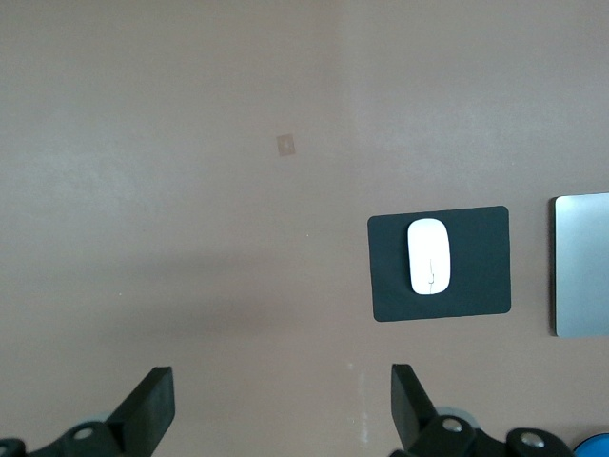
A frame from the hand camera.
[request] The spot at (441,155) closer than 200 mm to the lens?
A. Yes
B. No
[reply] B.
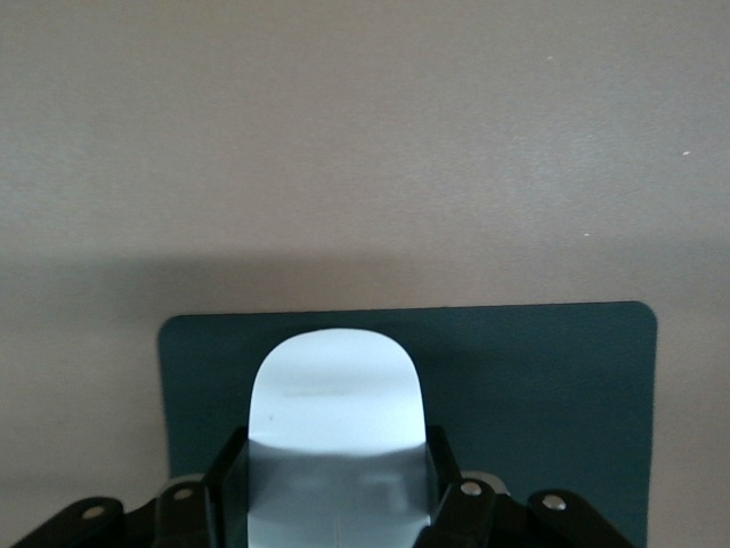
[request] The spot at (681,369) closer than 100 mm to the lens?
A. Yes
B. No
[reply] B.
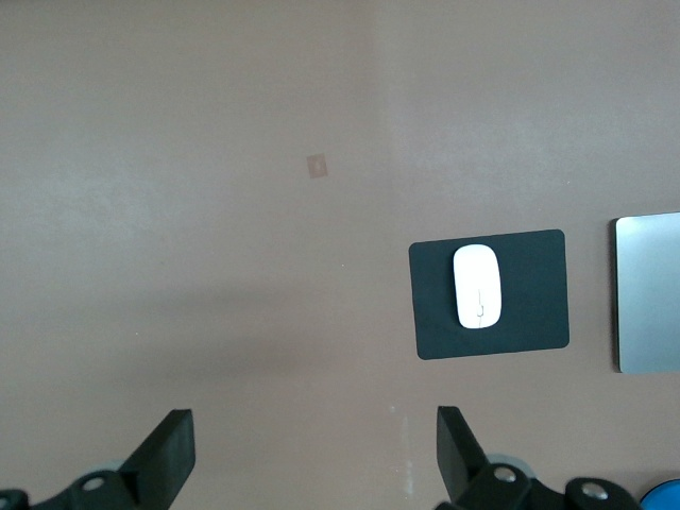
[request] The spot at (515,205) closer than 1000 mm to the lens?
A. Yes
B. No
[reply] A.
